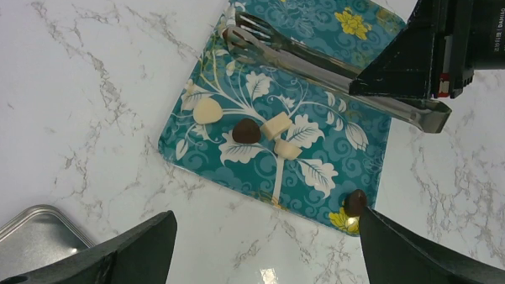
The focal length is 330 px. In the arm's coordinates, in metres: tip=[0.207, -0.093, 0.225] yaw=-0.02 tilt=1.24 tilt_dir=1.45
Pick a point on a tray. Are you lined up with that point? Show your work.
Tray: pixel (340, 134)
Going straight down, the gripper lands at: (209, 262)
Gap right in the picture ~ 0.163 m
Gap up in the picture ~ 0.169 m
Picture right, in the arm's axes = (cos(yaw), sin(yaw)) = (cos(-0.02), sin(-0.02)) = (1.000, -0.020)
Picture up, in the arm's axes = (-sin(yaw), cos(yaw)) = (0.020, 1.000)
Move = gap right * picture right + gap up * picture up = 0.163 * (1.000, -0.020) + 0.169 * (0.020, 1.000) = (0.166, 0.166) m
Goal = tip + move = (0.207, -0.093) + (0.166, 0.166) = (0.373, 0.073) m
Distance to move = sqrt(0.166**2 + 0.166**2) = 0.235 m
Lined up (within 0.02 m)? 0.235 >= 0.02, so no
